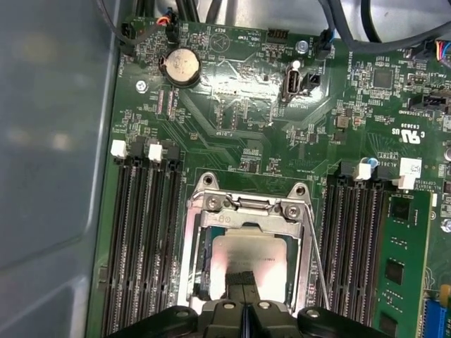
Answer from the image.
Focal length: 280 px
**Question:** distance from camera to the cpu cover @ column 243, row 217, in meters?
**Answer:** 0.161 meters.

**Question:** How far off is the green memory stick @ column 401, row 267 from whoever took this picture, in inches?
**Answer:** 5.7 inches.

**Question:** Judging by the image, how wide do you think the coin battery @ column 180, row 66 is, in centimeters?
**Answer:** 2.3 centimeters.

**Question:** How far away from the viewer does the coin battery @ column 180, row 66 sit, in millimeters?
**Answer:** 164 millimeters.

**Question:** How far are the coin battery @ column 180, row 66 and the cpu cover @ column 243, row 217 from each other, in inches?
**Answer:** 3.8 inches.

